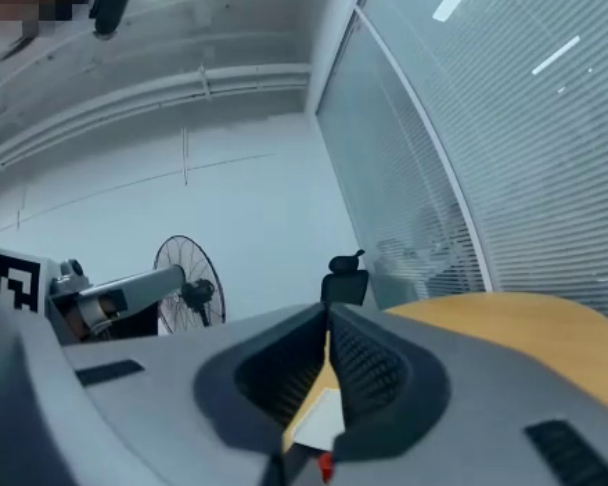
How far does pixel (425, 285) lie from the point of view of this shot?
1.053 m
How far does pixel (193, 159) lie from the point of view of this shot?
1.852 m
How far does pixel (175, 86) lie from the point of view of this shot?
1.408 m
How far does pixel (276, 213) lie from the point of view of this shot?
1.846 m
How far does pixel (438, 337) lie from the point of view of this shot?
0.069 m
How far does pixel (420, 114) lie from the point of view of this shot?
0.678 m
